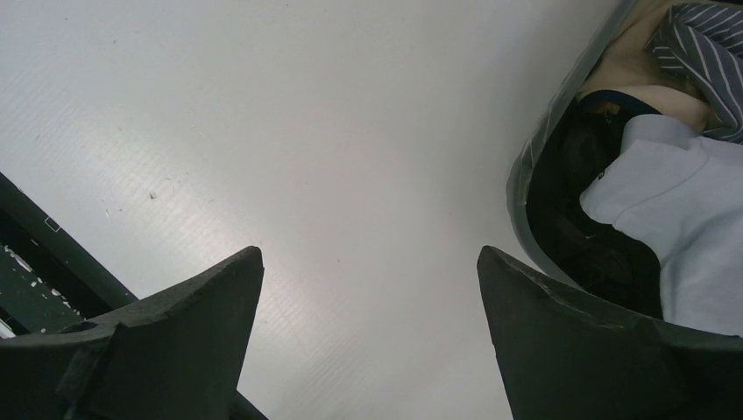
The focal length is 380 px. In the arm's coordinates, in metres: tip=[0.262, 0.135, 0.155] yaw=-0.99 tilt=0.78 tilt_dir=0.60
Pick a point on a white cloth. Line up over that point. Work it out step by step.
White cloth: pixel (667, 192)
Where the gripper would land: (375, 210)
Offset right in the picture ≈ 0.160 m
Offset up in the picture ≈ 0.021 m
Picture right, in the arm's axes = (cos(yaw), sin(yaw)) = (cos(-0.99), sin(-0.99)) = (0.549, -0.836)
Picture up, in the arm's axes = (-sin(yaw), cos(yaw)) = (0.836, 0.549)
Move = offset right × picture right + offset up × picture up = 0.160 × (0.549, -0.836) + 0.021 × (0.836, 0.549) = (0.105, -0.122) m
New position = tip + move = (0.262, 0.135) + (0.105, -0.122) = (0.367, 0.013) m
Length of the move = √(0.105² + (-0.122)²) = 0.161 m
Already lined up (within 0.02 m)? 0.161 ≥ 0.02, so no
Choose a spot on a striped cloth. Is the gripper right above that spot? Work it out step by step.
Striped cloth: pixel (695, 44)
Where the gripper would land: (375, 210)
Offset right in the picture ≈ 0.195 m
Offset up in the picture ≈ 0.110 m
Picture right, in the arm's axes = (cos(yaw), sin(yaw)) = (cos(-0.99), sin(-0.99)) = (0.549, -0.836)
Picture up, in the arm's axes = (-sin(yaw), cos(yaw)) = (0.836, 0.549)
Move = offset right × picture right + offset up × picture up = 0.195 × (0.549, -0.836) + 0.110 × (0.836, 0.549) = (0.199, -0.103) m
New position = tip + move = (0.262, 0.135) + (0.199, -0.103) = (0.461, 0.032) m
Length of the move = √(0.199² + (-0.103)²) = 0.224 m
Lined up (within 0.02 m)? 0.224 ≥ 0.02, so no
